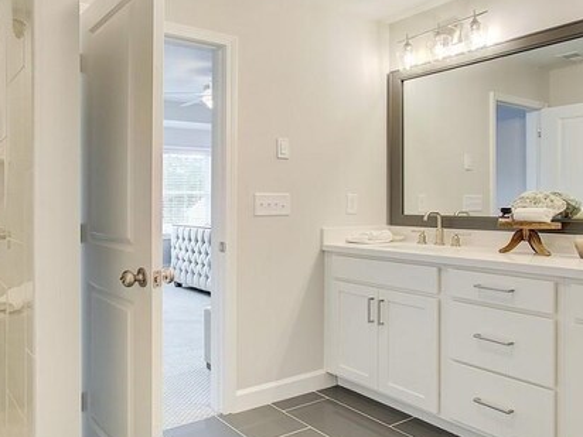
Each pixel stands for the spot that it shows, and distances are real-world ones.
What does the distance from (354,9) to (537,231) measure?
1672 mm

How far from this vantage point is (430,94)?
10.4ft

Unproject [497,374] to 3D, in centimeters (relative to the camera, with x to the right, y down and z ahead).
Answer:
(87, 67, 223)

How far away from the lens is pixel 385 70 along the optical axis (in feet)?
10.9

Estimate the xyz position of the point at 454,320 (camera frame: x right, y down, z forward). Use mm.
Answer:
(748, 473, 2388)

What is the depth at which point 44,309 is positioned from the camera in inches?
53.4

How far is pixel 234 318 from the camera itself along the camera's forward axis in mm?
2603

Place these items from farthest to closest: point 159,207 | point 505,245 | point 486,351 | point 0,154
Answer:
point 505,245, point 486,351, point 0,154, point 159,207

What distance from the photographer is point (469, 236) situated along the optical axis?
2.97m

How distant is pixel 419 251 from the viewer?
260cm

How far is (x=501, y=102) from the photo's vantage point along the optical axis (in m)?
2.88

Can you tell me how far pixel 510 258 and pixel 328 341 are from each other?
1.15 m

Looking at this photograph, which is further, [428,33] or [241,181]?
[428,33]

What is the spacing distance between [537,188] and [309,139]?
1.22 metres

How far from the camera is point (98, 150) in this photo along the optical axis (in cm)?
178

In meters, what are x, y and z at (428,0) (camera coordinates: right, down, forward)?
(0.81, -1.31, 3.03)

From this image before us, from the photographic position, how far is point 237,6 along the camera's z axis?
2.61 metres

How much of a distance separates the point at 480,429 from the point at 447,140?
1.65m

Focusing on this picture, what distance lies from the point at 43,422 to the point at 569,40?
2811 millimetres

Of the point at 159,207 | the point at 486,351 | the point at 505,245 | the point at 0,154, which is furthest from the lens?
the point at 505,245

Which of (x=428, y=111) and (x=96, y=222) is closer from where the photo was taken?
(x=96, y=222)

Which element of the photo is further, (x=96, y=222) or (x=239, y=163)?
(x=239, y=163)

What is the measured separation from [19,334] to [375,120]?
98.7 inches
